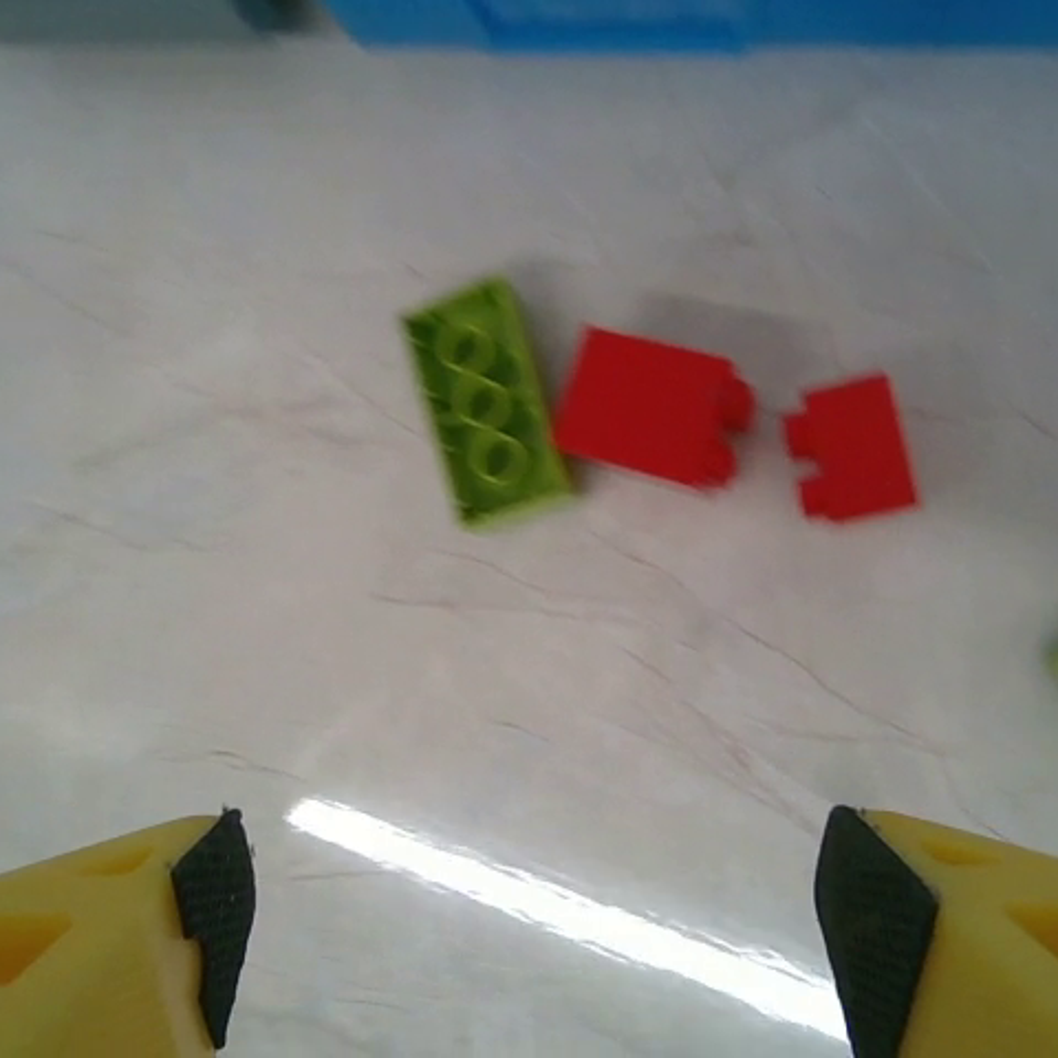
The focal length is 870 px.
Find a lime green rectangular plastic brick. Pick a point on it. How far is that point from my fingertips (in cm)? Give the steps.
Where the fingertips would meet: at (532, 858), depth ≈ 9.3 cm
Lime green rectangular plastic brick: at (472, 353), depth ≈ 23.6 cm
Ahead = object depth − fingertip depth = 23.6 − 9.3 = 14.3 cm
Right of the fingertips ≈ -1.4 cm
Down from the fingertips ≈ -8.4 cm
Distance = √(ahead² + right² + down²) = √(14.3² + (-1.4)² + (-8.4)²) = 16.6 cm
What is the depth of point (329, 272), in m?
0.274
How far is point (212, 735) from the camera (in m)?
0.279
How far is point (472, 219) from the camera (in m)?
0.260
